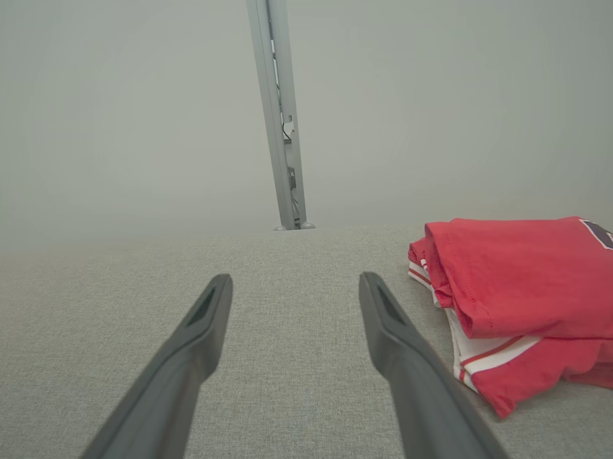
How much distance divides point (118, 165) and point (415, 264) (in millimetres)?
755

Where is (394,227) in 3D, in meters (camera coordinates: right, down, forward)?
(0.131, -0.002, 0.486)

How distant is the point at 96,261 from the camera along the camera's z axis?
18.95 inches

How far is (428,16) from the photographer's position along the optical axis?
63.1 cm

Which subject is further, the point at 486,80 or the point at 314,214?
the point at 314,214

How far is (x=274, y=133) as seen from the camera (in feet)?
2.425

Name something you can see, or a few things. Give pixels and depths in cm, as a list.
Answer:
- garment [554,299]: 23.0 cm

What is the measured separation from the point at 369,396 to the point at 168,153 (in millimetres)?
724

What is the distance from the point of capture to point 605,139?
69.0cm

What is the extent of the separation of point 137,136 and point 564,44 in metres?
0.910

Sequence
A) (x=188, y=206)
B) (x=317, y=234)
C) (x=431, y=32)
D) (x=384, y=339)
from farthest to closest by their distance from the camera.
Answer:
(x=188, y=206), (x=431, y=32), (x=317, y=234), (x=384, y=339)

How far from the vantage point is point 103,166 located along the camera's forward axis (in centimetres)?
78.1

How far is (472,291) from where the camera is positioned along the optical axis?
261mm

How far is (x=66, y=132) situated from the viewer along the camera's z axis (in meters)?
0.749

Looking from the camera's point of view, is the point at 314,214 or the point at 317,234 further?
the point at 314,214

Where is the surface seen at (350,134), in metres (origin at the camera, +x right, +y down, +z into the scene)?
(0.097, -0.212, 0.731)

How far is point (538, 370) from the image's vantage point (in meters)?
0.211

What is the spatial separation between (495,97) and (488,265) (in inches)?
21.84
